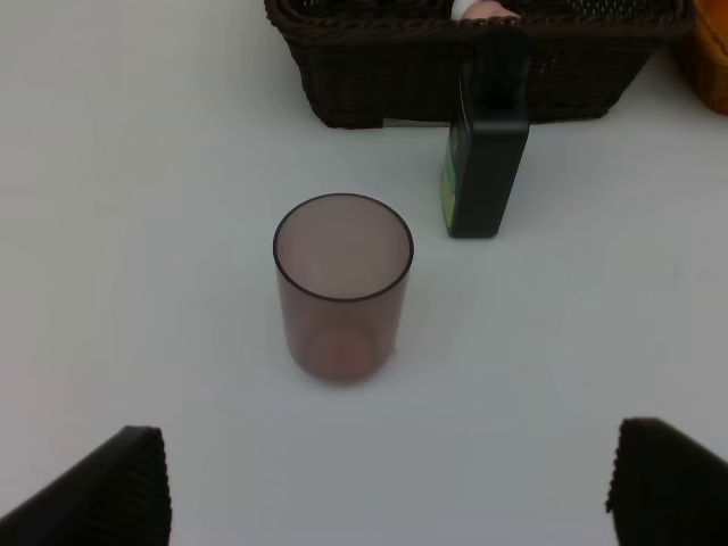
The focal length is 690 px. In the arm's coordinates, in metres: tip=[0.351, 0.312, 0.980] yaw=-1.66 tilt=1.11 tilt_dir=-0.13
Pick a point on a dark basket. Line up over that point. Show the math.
Dark basket: pixel (375, 68)
Going straight down, the gripper lands: below the picture
Error right in the picture ≈ 0.017 m
Error up in the picture ≈ 0.364 m
Picture right, in the arm's axes = (cos(yaw), sin(yaw)) = (cos(-1.66), sin(-1.66)) = (-0.089, -0.996)
Picture up, in the arm's axes = (-sin(yaw), cos(yaw)) = (0.996, -0.089)
Move = error right * picture right + error up * picture up = 0.017 * (-0.089, -0.996) + 0.364 * (0.996, -0.089) = (0.361, -0.049) m
Target = tip + move = (0.351, 0.312) + (0.361, -0.049) = (0.712, 0.263) m
Distance to move = sqrt(0.361^2 + (-0.049)^2) = 0.364 m
Lined up before moving (within 0.02 m)? 0.364 >= 0.02, so no
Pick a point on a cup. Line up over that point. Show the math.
Cup: pixel (342, 284)
Going straight down, the gripper lands: below the picture
Error right in the picture ≈ 0.000 m
Error up in the picture ≈ 0.205 m
Picture right, in the arm's axes = (cos(yaw), sin(yaw)) = (cos(-1.66), sin(-1.66)) = (-0.089, -0.996)
Picture up, in the arm's axes = (-sin(yaw), cos(yaw)) = (0.996, -0.089)
Move = error right * picture right + error up * picture up = 0.000 * (-0.089, -0.996) + 0.205 * (0.996, -0.089) = (0.204, -0.018) m
Target = tip + move = (0.351, 0.312) + (0.204, -0.018) = (0.555, 0.294) m
Distance to move = sqrt(0.204^2 + (-0.018)^2) = 0.205 m
Lined up before moving (within 0.02 m)? 0.205 >= 0.02, so no
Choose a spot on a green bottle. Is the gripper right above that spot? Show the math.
Green bottle: pixel (487, 158)
Going straight down, the gripper lands: below the picture
Error right in the picture ≈ 0.079 m
Error up in the picture ≈ 0.257 m
Picture right, in the arm's axes = (cos(yaw), sin(yaw)) = (cos(-1.66), sin(-1.66)) = (-0.089, -0.996)
Picture up, in the arm's axes = (-sin(yaw), cos(yaw)) = (0.996, -0.089)
Move = error right * picture right + error up * picture up = 0.079 * (-0.089, -0.996) + 0.257 * (0.996, -0.089) = (0.249, -0.102) m
Target = tip + move = (0.351, 0.312) + (0.249, -0.102) = (0.600, 0.210) m
Distance to move = sqrt(0.249^2 + (-0.102)^2) = 0.269 m
Lined up (within 0.02 m)? 0.269 >= 0.02, so no
